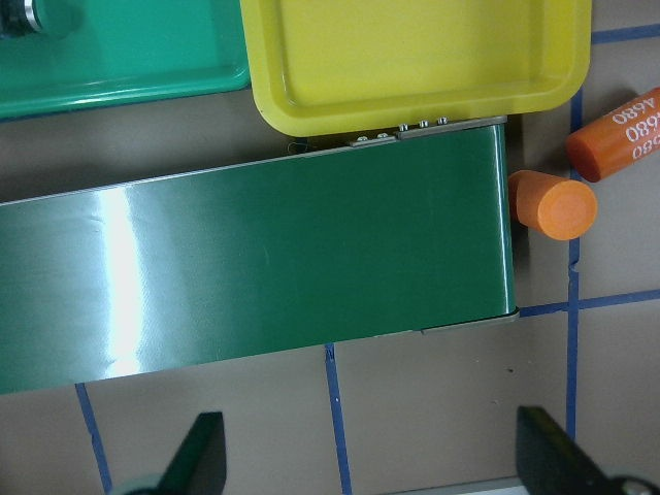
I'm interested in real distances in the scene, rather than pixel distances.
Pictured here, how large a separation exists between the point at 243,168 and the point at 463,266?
0.184 m

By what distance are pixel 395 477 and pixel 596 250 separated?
311 mm

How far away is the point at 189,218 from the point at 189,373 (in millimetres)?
187

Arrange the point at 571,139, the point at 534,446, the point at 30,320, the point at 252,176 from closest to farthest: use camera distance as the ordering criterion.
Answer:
the point at 534,446, the point at 252,176, the point at 30,320, the point at 571,139

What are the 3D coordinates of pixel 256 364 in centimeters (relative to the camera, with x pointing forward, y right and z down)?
(47.1, -7.4, 11.5)

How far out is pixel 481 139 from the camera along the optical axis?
0.351 metres

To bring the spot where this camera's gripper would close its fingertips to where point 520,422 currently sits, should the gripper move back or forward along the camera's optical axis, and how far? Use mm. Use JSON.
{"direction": "back", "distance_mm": 18}

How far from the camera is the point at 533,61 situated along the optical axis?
0.401 meters

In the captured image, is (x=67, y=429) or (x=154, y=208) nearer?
(x=154, y=208)

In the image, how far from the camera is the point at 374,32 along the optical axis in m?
0.391

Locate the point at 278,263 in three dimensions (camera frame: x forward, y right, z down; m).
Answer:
(0.370, -0.041, 0.012)

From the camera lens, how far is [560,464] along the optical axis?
0.116 metres

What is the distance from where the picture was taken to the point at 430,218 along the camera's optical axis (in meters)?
0.364

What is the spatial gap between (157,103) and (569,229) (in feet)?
1.132

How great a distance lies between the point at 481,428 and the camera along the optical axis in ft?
1.642

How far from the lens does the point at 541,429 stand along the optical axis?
0.421 ft

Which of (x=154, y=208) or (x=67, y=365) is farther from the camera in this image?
(x=67, y=365)

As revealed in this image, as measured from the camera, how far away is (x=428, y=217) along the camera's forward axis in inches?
14.33

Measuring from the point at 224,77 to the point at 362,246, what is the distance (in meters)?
0.171

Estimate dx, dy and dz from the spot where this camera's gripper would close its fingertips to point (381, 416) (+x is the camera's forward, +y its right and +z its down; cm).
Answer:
(33.2, 3.8, 11.5)

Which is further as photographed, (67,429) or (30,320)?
(67,429)

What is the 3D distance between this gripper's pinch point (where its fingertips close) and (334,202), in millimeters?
219

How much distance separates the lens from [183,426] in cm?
48.7

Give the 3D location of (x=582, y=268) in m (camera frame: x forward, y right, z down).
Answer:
(0.456, 0.238, 0.020)

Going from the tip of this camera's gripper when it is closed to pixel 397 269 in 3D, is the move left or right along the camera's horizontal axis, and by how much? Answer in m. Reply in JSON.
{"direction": "right", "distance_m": 0.039}

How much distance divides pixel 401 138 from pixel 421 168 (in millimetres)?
27

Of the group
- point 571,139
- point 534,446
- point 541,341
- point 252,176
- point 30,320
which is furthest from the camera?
point 541,341
